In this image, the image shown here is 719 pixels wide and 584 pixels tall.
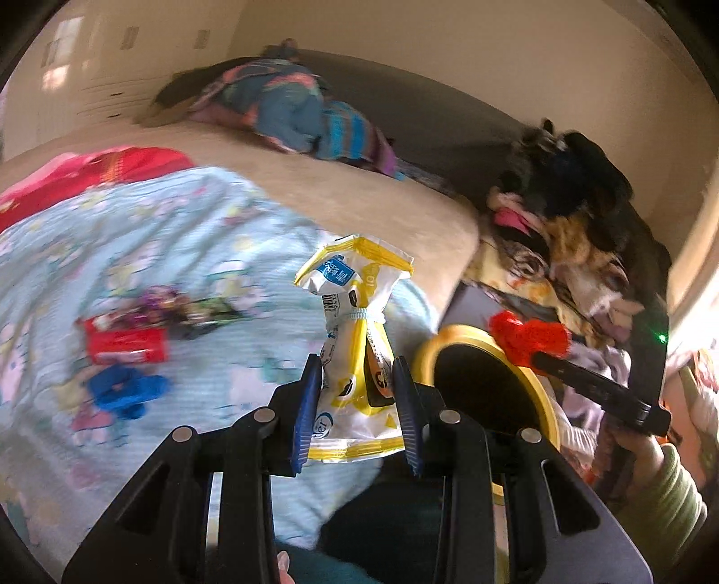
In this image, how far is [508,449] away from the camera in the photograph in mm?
65

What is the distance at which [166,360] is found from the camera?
0.216 m

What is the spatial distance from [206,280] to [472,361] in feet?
1.358

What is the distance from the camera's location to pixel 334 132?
98.4cm

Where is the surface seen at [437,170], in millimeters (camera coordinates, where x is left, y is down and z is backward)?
(-450, -703, -1391)

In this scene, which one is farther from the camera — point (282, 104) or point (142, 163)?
point (282, 104)

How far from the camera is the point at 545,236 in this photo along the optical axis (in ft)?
2.824

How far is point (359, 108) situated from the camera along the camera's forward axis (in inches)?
56.13

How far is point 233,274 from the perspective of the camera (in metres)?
0.348

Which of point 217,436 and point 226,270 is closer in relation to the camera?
point 217,436

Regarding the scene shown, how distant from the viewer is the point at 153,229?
34.1 centimetres

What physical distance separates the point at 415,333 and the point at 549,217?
32.42 inches

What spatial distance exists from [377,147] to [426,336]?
3.075 feet

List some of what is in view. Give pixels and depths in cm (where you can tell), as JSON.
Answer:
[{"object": "bin", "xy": [546, 404], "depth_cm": 33.6}, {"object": "light blue cartoon blanket", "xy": [189, 234], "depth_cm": 35.0}, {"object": "red wrapper", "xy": [128, 345], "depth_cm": 19.1}, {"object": "red bag", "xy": [528, 337], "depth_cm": 24.7}, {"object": "blue wrapper", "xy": [126, 391]}]

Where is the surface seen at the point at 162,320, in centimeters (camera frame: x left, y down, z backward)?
(19.6, 2.5, -22.7)

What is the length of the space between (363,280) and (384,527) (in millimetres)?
227

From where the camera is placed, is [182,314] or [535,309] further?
[535,309]

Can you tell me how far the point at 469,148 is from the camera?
126.8cm
